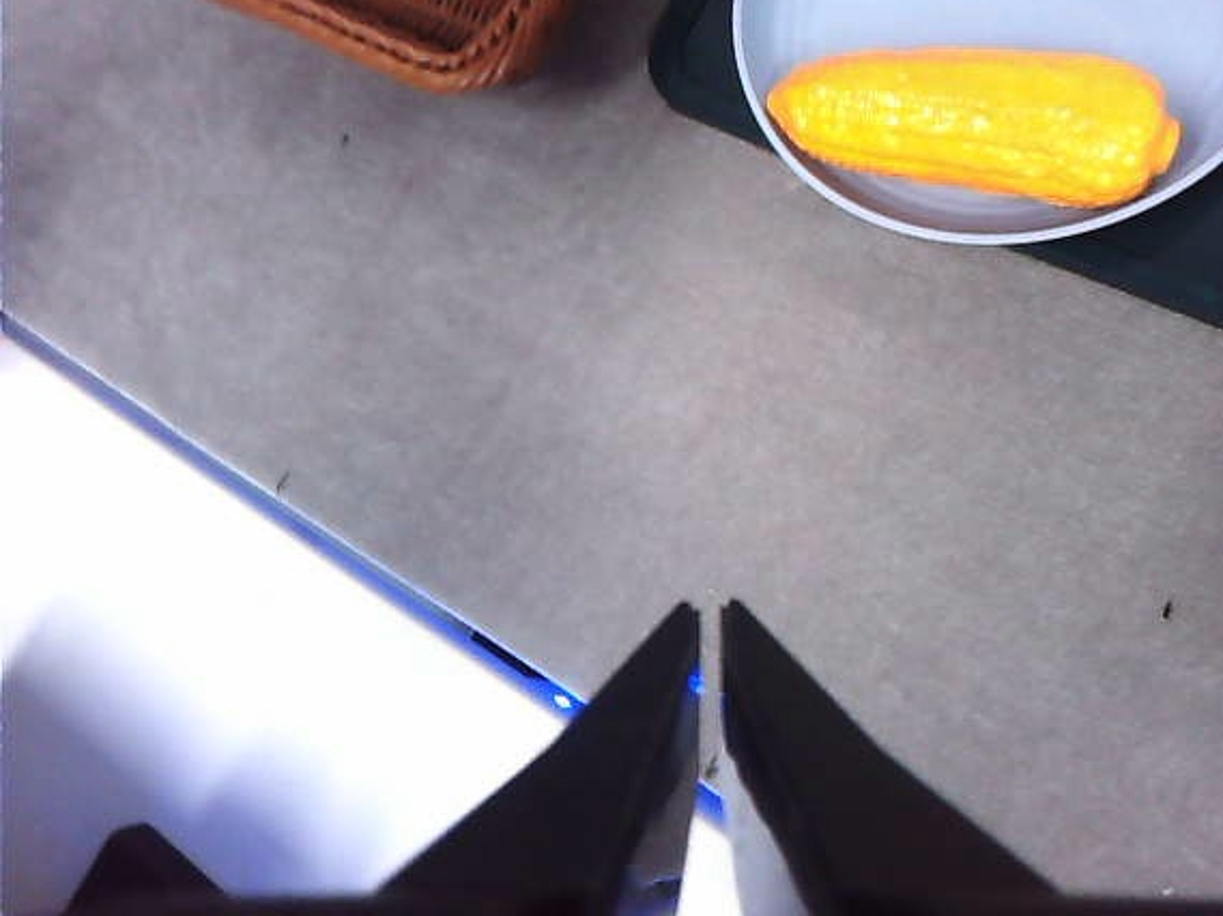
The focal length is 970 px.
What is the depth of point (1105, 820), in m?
0.307
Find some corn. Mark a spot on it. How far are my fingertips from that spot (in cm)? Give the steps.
Where the fingertips would meet: at (712, 629), depth ≈ 12.3 cm
Corn: at (1067, 130), depth ≈ 30.7 cm
Forward = object depth - fingertip depth = 30.7 - 12.3 = 18.4 cm
Right of the fingertips ≈ 11.3 cm
Down from the fingertips ≈ -11.4 cm
Total distance = √(forward² + right² + down²) = √(18.4² + 11.3² + (-11.4)²) = 24.4 cm
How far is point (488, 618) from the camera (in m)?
0.379
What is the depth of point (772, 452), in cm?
36.3
